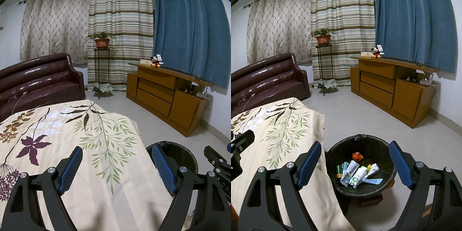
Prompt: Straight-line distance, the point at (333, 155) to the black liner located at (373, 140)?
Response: 0.16 meters

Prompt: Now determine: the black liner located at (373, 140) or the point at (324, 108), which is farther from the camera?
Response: the point at (324, 108)

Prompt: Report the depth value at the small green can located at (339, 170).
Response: 0.36 meters

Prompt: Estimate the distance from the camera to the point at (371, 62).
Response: 1.27 meters

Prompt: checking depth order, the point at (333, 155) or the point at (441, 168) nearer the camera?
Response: the point at (333, 155)

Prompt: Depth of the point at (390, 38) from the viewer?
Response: 1.35 meters

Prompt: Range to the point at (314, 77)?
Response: 2.33 meters

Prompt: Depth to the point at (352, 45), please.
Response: 1.85 meters

